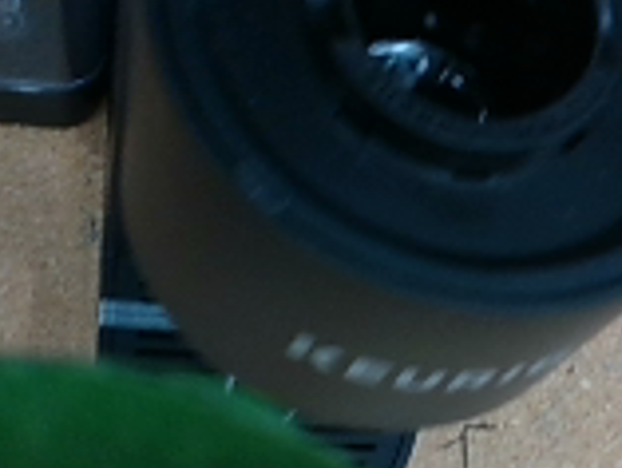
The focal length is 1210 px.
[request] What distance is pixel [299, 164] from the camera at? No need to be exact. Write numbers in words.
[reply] Two hundred nine millimetres.
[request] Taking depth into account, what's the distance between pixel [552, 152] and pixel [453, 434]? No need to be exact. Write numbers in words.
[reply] Two hundred seventy-one millimetres.
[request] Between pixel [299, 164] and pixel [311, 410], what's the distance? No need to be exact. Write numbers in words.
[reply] Sixty-seven millimetres.
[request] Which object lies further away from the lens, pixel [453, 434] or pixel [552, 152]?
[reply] Pixel [453, 434].
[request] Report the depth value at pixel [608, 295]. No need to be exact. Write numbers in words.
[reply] Two hundred six millimetres.
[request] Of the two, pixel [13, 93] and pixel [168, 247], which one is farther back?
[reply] Pixel [13, 93].
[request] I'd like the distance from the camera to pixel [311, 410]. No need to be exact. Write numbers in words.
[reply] Two hundred fifty-five millimetres.
